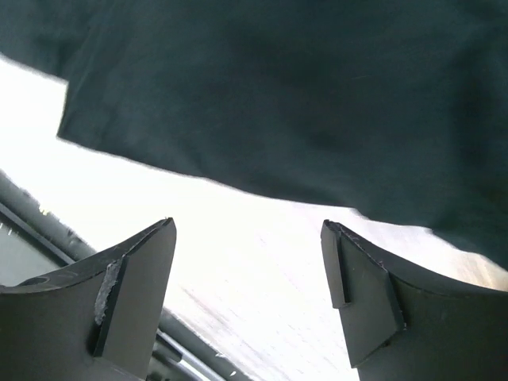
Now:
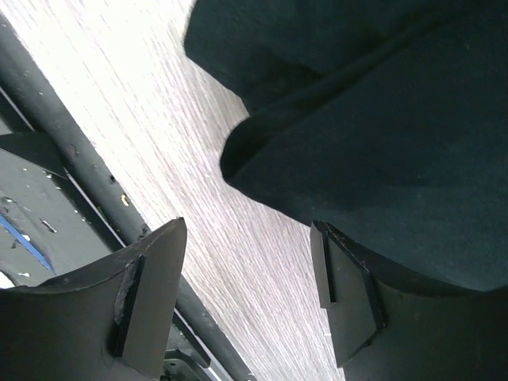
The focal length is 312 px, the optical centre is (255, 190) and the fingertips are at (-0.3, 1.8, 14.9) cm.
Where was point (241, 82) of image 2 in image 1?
[48, 62]
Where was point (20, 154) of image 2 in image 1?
out of view
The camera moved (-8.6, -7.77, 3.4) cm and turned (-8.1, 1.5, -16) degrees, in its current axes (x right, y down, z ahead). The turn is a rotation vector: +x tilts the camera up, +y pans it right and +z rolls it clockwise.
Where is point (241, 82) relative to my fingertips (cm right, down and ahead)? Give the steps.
Match in image 1: (48, 62)
Lens distortion: small
With the camera's turn undone = (48, 62) rotated by (8.1, -1.5, 16) degrees = (72, -56)
Shift in x = 72 − 241 = -169 px
Pixels from centre = 72 − 255 = -183 px
Depth = (focal length × move right − pixels from centre × move ahead) ÷ shift = (312 × (-8.6) − (-183) × 3.4) ÷ (-169) = (-2683.2 − (-622.2)) ÷ (-169) = -2061 ÷ (-169) = 12.2 cm
Right of the camera = (x − centre x) × depth ÷ focal length = (241 − 255) × 12.2 ÷ 312 = -0.5 cm
Down from the camera = (y − centre y) × depth ÷ focal length = (82 − 190) × 12.2 ÷ 312 = -4.2 cm
Offset = (right, down, depth) − fingertips = (-0.5, -4.2, 12.2) − (-0.3, 1.8, 14.9) = (-0.2, -6.0, -2.7) cm
Between the fingers? no
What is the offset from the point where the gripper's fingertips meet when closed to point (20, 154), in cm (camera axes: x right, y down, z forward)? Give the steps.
Match in image 1: out of view, so can't triangulate
Estimated depth ≈ 18.3 cm
Right of the camera ≈ -14.0 cm
Down from the camera ≈ -2.1 cm
Offset = (right, down, depth) − fingertips = (-14.0, -2.1, 18.3) − (-0.3, 1.8, 14.9) = (-13.7, -3.9, 3.4) cm
Between the fingers? no
